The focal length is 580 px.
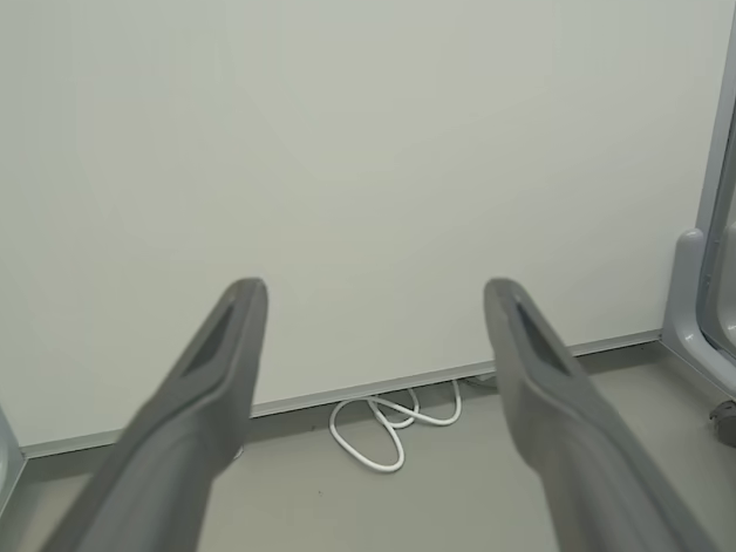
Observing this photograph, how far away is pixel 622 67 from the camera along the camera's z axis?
659 millimetres

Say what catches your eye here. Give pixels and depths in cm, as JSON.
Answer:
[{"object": "partition", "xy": [348, 84], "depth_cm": 61.5}]

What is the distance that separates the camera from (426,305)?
762mm

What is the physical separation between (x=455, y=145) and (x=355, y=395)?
0.369 metres

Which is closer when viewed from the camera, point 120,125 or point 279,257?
point 120,125

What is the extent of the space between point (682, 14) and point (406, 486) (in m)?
0.671

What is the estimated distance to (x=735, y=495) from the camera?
0.674 meters

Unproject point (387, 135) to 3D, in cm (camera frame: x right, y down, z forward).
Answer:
(2.3, -16.2, 64.8)

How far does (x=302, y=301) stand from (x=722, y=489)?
0.568m

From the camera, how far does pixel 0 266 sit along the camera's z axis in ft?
2.110

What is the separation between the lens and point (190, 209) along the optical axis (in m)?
0.649

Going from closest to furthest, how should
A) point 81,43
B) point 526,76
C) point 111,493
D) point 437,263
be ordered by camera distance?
point 111,493, point 81,43, point 526,76, point 437,263

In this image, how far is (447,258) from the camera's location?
2.411 ft

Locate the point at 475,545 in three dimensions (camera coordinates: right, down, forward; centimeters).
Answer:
(12.4, 30.8, 65.8)

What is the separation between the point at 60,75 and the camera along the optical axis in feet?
1.858

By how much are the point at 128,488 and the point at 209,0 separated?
58.6 centimetres

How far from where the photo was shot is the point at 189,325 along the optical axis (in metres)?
0.713

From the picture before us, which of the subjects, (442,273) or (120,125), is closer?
(120,125)
